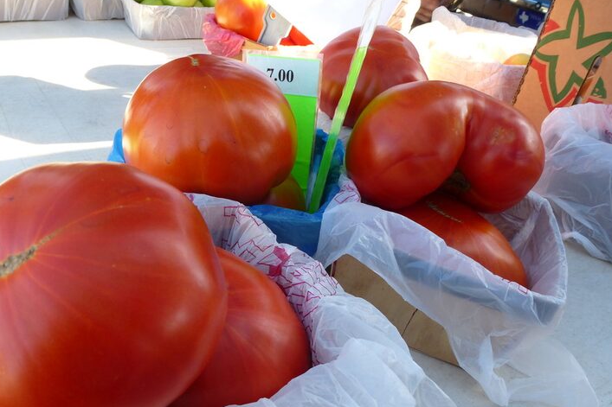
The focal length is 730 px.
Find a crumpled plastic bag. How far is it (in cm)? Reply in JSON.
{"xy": [473, 295], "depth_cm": 39.2}
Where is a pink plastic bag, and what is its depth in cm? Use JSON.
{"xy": [221, 39], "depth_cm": 76.0}
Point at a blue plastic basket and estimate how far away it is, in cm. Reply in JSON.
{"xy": [282, 216], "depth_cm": 41.2}
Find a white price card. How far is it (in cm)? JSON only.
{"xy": [296, 93], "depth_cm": 45.4}
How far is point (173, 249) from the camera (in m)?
0.274
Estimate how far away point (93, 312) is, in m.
0.261
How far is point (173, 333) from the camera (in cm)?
26.9
